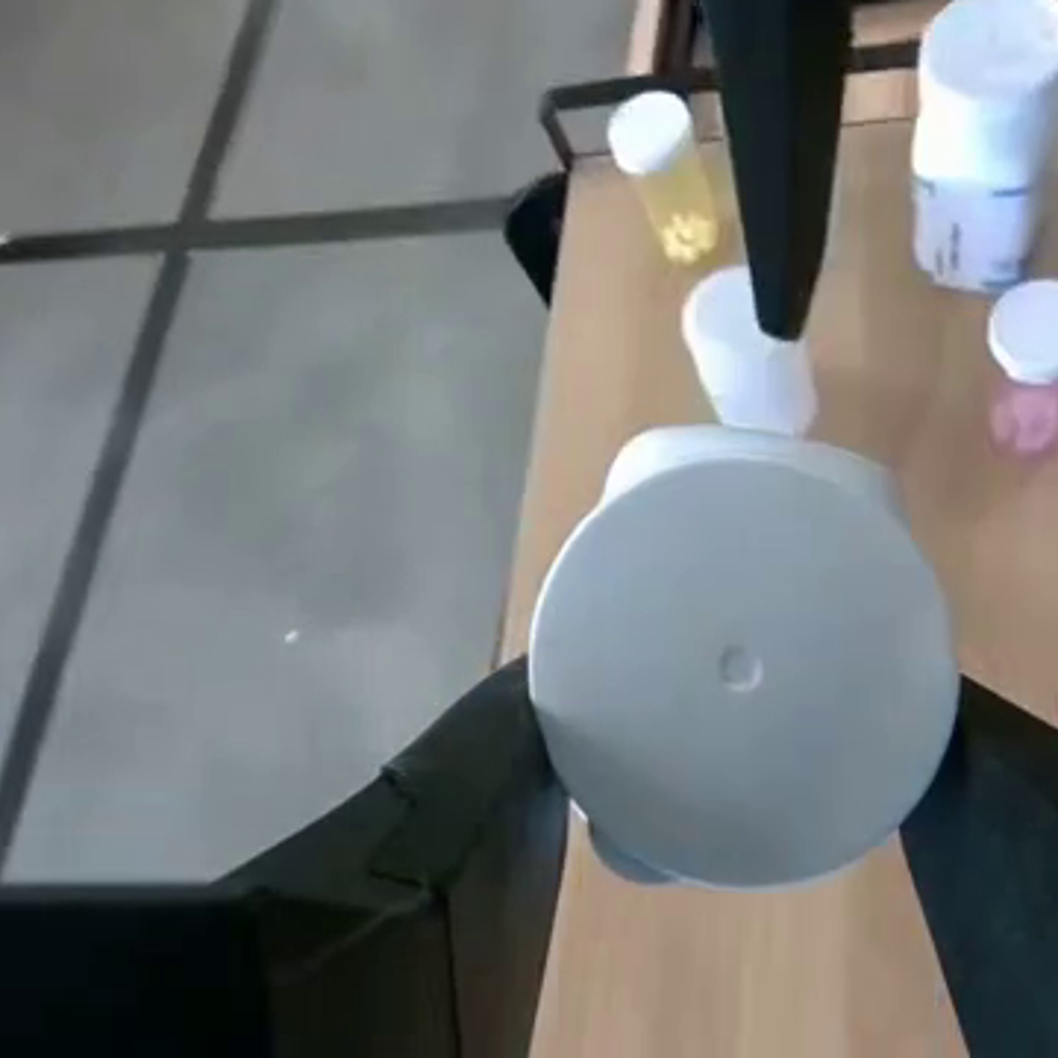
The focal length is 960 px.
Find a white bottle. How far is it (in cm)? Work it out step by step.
Position in the image: (994, 186)
Edges: (916, 137), (1051, 148)
Size in pixels = √((1051 − 916)² + (148 − 137)²) = 135 px
Actual size ≈ 3.6 cm
Depth = focal length × actual size / size in pixels = 960 × 3.6 / 135 = 25.6 cm
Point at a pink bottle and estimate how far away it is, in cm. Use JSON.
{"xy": [1047, 321], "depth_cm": 24.1}
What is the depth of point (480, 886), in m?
0.07
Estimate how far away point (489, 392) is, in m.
1.56
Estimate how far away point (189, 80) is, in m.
2.04
